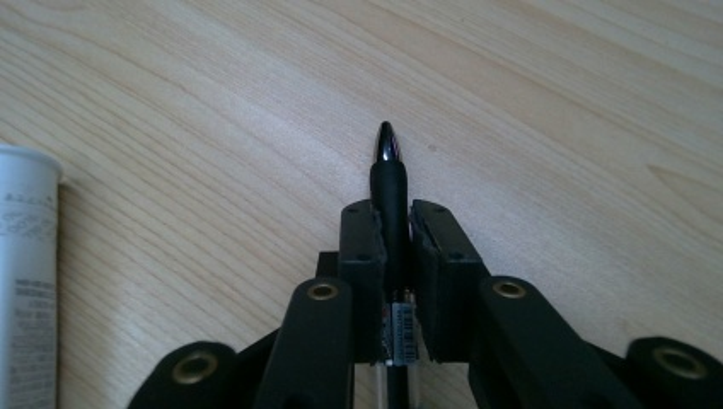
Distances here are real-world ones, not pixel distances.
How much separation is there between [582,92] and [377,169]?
3.71 inches

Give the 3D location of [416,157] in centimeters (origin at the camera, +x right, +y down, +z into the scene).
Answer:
(1.9, -1.6, 12.6)

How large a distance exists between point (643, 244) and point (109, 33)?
20.5 centimetres

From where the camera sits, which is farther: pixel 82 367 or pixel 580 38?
pixel 580 38

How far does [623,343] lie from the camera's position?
107 millimetres

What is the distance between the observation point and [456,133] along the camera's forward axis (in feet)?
0.426

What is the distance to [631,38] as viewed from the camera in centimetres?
14.8

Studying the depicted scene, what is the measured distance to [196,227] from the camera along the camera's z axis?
116mm

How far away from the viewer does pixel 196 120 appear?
0.129m

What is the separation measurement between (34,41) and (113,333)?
117 mm

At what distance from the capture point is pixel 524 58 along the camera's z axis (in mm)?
143

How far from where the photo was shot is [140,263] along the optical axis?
11.1cm

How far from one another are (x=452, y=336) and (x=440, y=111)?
0.084 metres

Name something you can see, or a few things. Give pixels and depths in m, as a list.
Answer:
- tube [26, 282]: 0.093 m
- counter [553, 109]: 0.135 m
- black pen [389, 174]: 0.095 m

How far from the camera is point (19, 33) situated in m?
0.141

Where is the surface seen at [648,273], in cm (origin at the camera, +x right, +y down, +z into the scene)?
(8.9, 2.2, 11.4)
